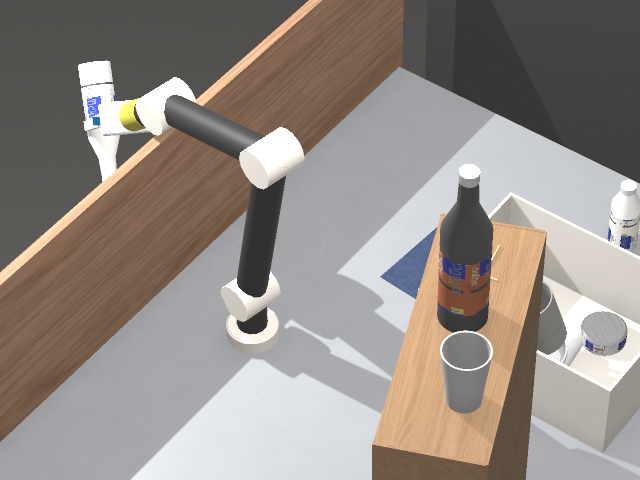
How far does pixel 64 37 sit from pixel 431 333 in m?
2.829

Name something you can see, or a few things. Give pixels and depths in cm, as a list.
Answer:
- can (603, 333): 414.5 cm

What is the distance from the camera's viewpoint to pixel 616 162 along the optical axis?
4.666 m

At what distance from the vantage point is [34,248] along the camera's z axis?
3870mm

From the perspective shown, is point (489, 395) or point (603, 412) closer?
point (489, 395)

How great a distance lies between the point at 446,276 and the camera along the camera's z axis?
3284 mm

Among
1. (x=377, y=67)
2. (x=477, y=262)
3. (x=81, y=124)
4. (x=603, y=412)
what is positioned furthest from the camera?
(x=81, y=124)

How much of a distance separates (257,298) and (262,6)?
209.5cm

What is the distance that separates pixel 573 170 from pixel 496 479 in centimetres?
125.2

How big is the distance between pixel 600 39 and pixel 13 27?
2.057 meters

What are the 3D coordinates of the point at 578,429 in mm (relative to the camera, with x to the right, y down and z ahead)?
(455, 334, 4005)

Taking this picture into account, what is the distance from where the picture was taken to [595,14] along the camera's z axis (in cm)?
444.0

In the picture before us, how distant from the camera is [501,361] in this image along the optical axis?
332.0cm

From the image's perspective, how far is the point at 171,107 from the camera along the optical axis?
3.972m

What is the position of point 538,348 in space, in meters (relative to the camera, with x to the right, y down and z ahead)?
(0.384, 0.191, 3.998)

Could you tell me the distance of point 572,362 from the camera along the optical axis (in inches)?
163.17

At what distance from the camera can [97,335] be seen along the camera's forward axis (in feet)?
13.650

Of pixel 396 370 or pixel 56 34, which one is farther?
pixel 56 34
